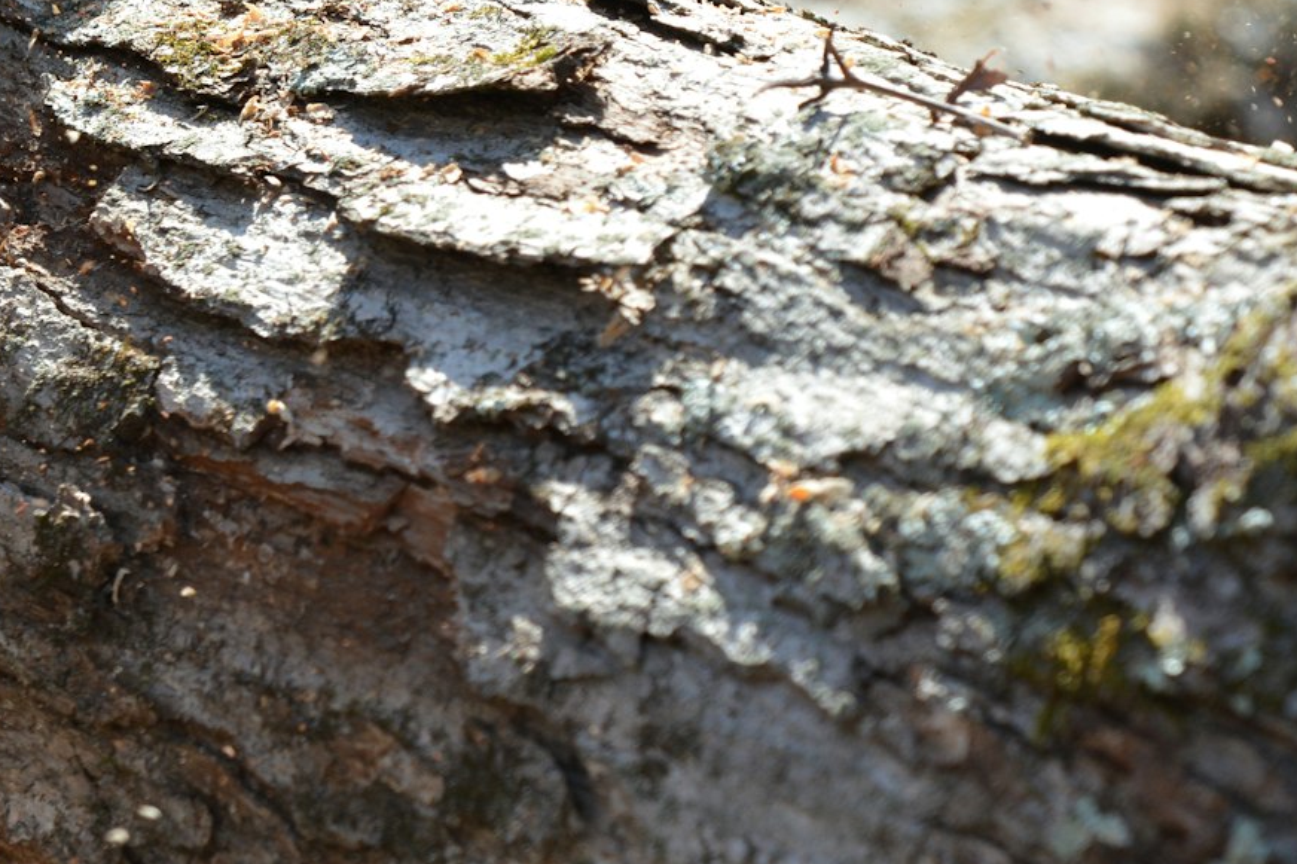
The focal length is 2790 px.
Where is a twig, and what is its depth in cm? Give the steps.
Pixel: (863, 81)
Endpoints: (771, 81), (1021, 134)
Size in the image = √((1021 - 771)² + (134 - 81)²) = 256 px
Real size ≈ 5.5 cm
Depth = focal length · real size / size in the image = 2790 · 5.5 / 256 = 59.9 cm
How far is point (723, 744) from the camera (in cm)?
50.3
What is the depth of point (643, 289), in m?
0.55
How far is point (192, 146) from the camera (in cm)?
62.8
